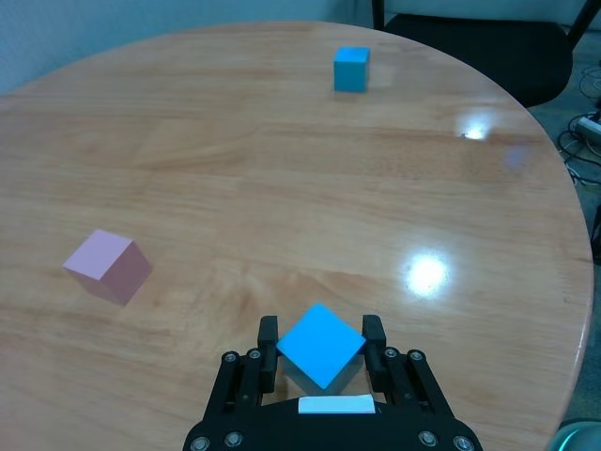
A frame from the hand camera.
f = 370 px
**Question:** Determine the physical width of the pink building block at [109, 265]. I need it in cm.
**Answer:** About 4.2 cm.

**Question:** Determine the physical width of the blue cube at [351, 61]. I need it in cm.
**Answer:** About 3.2 cm.

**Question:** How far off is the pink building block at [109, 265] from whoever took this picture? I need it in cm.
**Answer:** Maybe 20.8 cm.

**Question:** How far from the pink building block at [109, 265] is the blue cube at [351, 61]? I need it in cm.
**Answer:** They're about 26.7 cm apart.

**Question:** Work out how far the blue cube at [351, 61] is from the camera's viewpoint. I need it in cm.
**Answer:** 33.6 cm or so.

